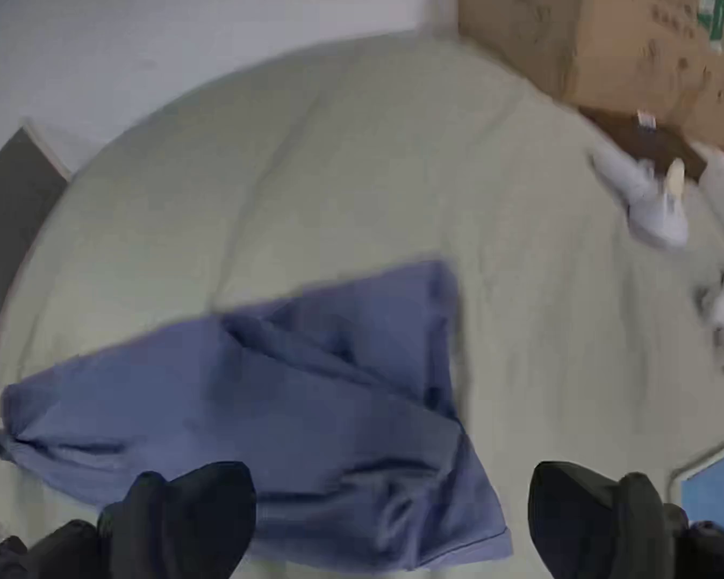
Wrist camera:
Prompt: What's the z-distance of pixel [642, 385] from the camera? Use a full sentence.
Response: The distance between the camera and pixel [642, 385] comes out to 147 mm.

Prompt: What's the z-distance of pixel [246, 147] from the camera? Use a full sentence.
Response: The distance between the camera and pixel [246, 147] comes out to 381 mm.

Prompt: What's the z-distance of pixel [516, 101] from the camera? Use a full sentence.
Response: The distance between the camera and pixel [516, 101] comes out to 362 mm.

